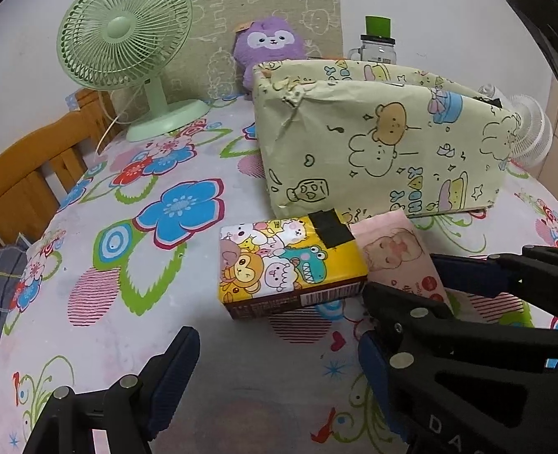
> Would you say the spot at <152, 339> sits under 0.08 m away from the camera? Write 1 for yes and 0 for no.
0
> From the camera, how far is the spot at <165, 325> in meters? Just the number.
0.131
> So which is further, the spot at <140, 365> or the spot at <92, 277>?
spot at <92, 277>
